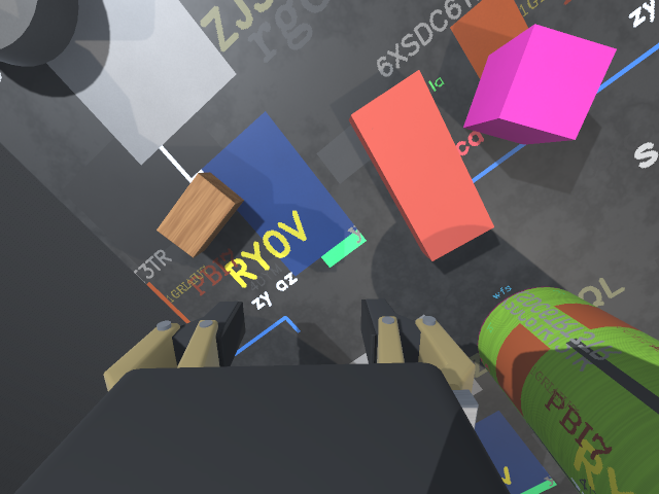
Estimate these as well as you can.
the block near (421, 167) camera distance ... 13.5 cm
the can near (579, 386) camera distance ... 11.0 cm
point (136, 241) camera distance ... 16.4 cm
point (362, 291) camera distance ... 17.1 cm
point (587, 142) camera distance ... 14.8 cm
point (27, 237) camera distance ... 83.7 cm
